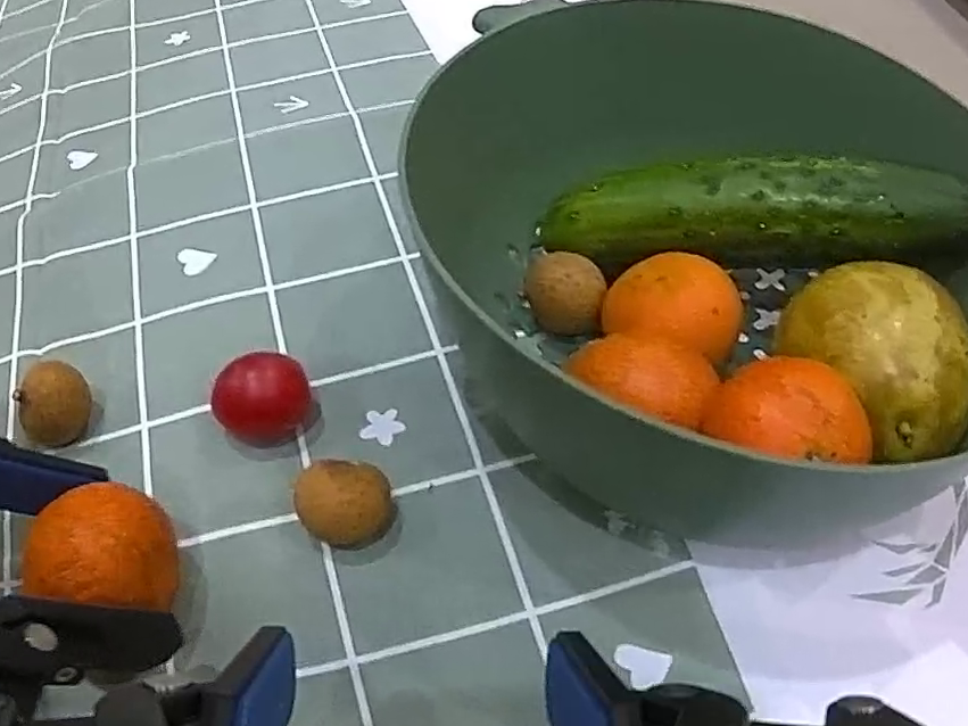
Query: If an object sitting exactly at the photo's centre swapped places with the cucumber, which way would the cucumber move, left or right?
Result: left
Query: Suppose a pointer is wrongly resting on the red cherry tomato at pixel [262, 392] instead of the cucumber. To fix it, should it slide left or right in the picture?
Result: right
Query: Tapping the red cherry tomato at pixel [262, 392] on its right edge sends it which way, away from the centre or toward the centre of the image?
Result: away from the centre
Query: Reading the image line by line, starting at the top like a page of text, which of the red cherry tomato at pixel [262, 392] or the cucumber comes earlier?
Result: the cucumber
